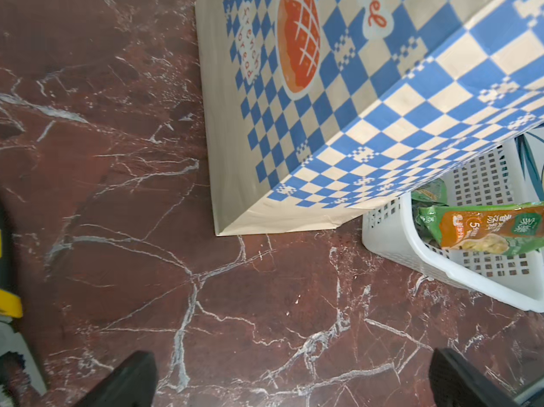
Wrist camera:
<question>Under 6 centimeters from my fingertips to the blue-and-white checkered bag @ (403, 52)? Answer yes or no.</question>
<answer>No.</answer>
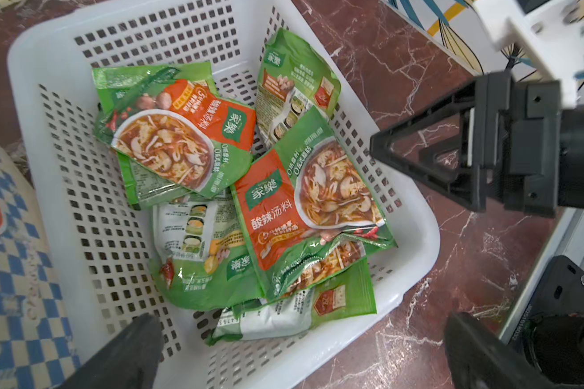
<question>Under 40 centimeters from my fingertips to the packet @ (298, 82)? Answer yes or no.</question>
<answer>Yes.</answer>
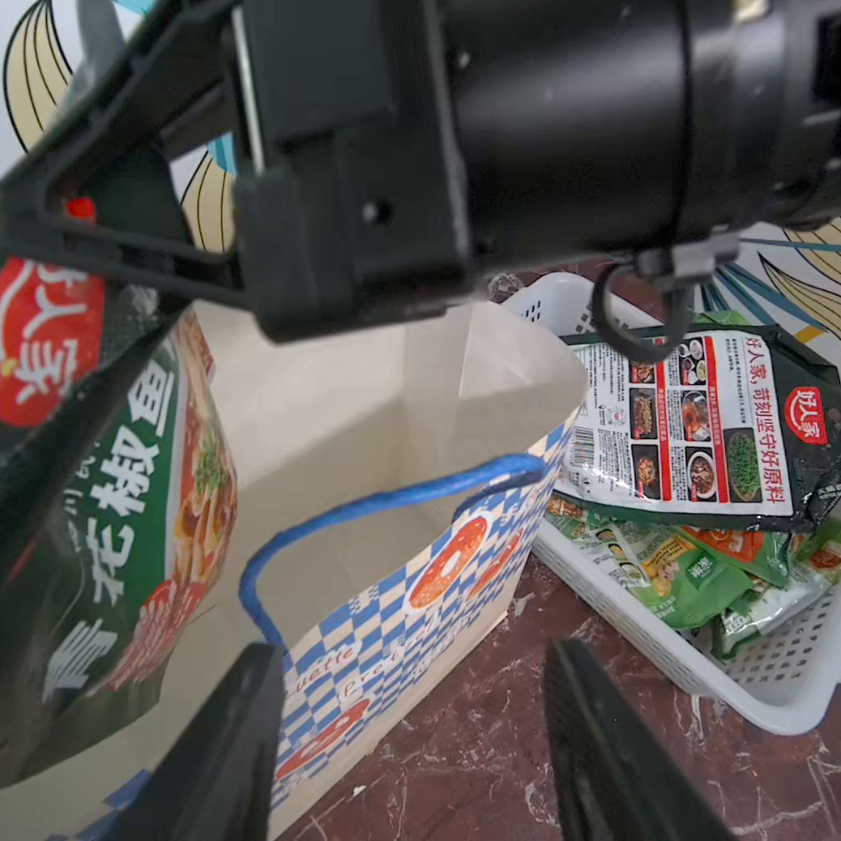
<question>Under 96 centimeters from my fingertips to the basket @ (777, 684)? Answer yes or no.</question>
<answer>Yes.</answer>
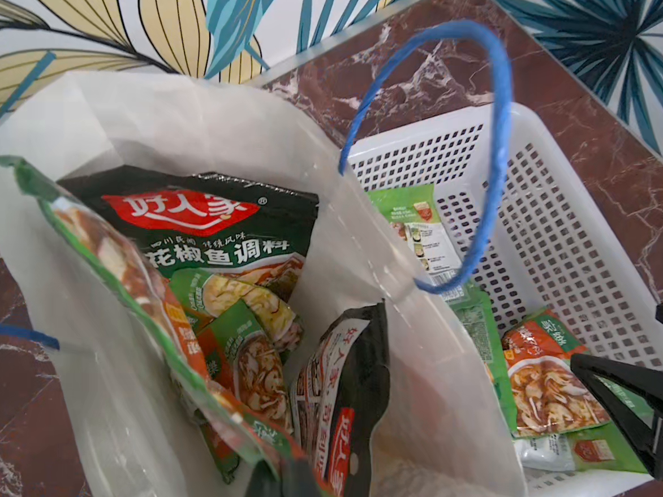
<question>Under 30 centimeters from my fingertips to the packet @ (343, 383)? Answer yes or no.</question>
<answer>Yes.</answer>
